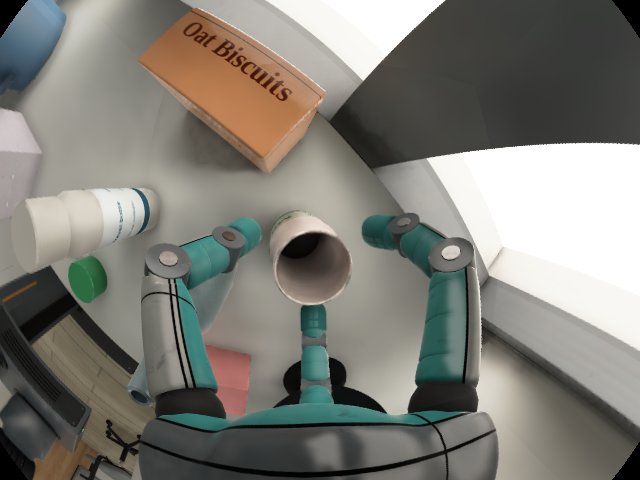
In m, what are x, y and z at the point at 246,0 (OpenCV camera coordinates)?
(-0.108, -0.351, 0.187)

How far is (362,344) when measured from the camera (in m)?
0.259

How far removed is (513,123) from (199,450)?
0.517ft

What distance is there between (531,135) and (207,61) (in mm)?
170

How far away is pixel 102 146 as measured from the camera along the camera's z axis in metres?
0.151

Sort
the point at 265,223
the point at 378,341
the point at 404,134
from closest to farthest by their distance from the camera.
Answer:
the point at 404,134 < the point at 265,223 < the point at 378,341

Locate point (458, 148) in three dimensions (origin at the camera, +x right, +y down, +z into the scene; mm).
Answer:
(93, -62, 125)

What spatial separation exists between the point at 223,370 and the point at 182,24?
28.6 cm

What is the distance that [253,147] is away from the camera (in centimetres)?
10.0

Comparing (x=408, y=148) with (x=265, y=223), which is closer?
(x=408, y=148)

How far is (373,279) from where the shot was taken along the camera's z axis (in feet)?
0.793

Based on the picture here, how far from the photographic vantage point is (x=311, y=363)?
0.126 m

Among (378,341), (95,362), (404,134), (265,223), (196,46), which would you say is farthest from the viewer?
(95,362)

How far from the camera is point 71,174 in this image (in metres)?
0.144

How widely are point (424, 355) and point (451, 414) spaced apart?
0.068ft

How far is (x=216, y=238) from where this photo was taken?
92 millimetres

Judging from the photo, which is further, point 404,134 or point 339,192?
point 339,192

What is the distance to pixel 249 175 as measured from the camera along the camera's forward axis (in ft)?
0.640

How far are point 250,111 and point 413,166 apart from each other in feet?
0.839

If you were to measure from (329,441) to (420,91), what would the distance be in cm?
16.0

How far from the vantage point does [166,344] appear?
0.147 feet

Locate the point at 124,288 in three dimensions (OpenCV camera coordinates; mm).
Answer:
(-222, 55, 187)

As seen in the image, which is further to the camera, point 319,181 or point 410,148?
point 319,181
